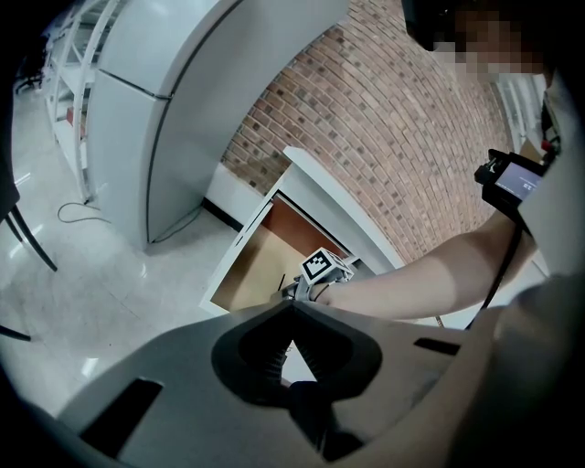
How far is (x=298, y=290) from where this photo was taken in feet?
0.878

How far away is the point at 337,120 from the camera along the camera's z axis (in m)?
0.602

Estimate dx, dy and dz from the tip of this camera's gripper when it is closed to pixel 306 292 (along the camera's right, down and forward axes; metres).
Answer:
(0.022, 0.057, 0.138)

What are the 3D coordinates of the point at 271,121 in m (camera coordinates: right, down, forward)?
(-0.110, -0.629, 0.640)

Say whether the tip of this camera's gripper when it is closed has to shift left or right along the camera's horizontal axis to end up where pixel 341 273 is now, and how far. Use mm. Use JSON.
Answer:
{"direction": "right", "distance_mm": 78}

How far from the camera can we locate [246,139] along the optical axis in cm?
70.4

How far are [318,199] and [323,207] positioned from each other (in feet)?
0.080

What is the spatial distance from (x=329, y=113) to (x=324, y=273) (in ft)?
2.664

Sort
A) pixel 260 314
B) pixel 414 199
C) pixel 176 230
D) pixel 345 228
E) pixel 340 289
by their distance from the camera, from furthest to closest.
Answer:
pixel 414 199 → pixel 176 230 → pixel 345 228 → pixel 340 289 → pixel 260 314

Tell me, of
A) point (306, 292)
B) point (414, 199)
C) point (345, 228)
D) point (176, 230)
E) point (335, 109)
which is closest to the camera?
point (306, 292)

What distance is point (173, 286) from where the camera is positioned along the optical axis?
53.9cm

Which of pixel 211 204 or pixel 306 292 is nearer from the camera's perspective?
pixel 306 292

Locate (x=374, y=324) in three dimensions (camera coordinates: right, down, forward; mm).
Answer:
(47, 51, 63)

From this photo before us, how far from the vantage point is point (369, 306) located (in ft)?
0.603

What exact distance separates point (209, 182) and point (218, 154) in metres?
0.237

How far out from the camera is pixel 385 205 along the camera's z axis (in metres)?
0.835

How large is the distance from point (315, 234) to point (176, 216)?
0.792 m

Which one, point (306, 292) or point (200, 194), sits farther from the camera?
point (200, 194)

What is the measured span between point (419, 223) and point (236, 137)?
4.707ft

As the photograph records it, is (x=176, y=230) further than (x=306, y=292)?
Yes

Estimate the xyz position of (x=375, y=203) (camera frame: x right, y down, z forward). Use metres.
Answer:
(0.567, -0.209, 0.839)

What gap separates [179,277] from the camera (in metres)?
0.585

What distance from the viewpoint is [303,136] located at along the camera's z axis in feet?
2.219

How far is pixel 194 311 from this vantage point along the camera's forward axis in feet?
1.789

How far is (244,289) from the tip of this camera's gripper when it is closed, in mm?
246

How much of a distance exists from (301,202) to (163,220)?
70.3cm

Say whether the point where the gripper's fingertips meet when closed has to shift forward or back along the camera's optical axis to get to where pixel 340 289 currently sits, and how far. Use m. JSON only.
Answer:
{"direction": "forward", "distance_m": 0.105}
